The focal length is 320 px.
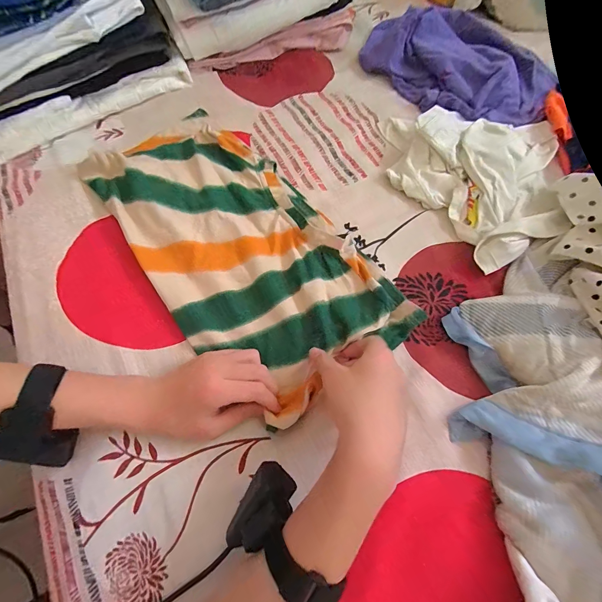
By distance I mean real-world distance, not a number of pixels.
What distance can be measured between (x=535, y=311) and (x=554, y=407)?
11.2 cm

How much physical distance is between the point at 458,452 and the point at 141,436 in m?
0.334

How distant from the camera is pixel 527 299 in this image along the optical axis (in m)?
0.393

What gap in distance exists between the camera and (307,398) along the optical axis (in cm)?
34.4

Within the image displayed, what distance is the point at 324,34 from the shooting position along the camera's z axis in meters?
0.637

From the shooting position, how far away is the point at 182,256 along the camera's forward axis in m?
0.421

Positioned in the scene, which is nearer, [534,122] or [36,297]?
[36,297]

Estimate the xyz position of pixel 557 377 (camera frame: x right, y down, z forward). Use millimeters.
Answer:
(268, 81, 332)

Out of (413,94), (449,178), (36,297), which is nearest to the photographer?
(36,297)

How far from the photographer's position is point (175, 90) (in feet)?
1.871

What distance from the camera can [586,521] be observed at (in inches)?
11.23

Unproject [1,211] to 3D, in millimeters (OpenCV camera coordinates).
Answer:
(-441, -132, 467)

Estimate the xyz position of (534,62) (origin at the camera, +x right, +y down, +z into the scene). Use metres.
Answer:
(0.432, -0.440, 0.586)

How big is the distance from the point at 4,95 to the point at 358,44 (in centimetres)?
63.2

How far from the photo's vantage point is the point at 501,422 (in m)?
0.330

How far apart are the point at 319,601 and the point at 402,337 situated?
10.01 inches

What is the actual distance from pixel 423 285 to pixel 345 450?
10.30 inches

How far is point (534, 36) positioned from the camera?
706 mm

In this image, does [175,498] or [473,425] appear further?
[473,425]

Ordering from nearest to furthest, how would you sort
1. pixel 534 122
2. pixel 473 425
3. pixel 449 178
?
pixel 473 425, pixel 449 178, pixel 534 122

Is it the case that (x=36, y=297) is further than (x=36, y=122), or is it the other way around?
(x=36, y=122)

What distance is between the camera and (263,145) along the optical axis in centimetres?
52.4

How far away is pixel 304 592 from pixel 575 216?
21.67 inches
